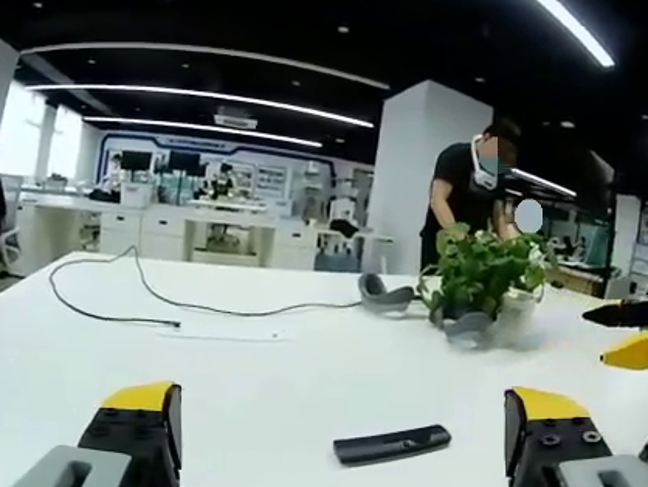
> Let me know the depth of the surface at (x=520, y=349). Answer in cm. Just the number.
64.6
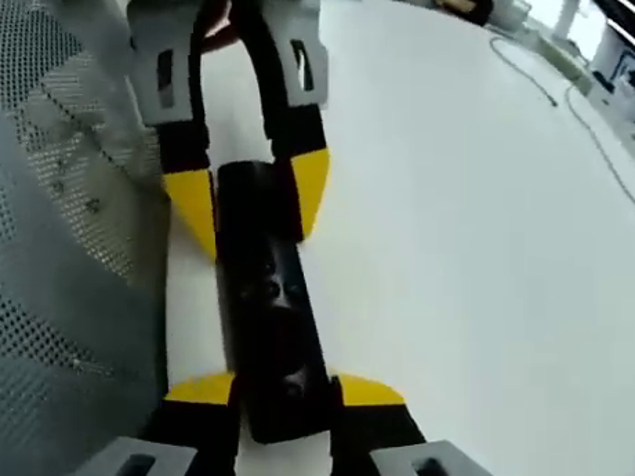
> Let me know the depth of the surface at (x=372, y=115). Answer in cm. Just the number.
23.7
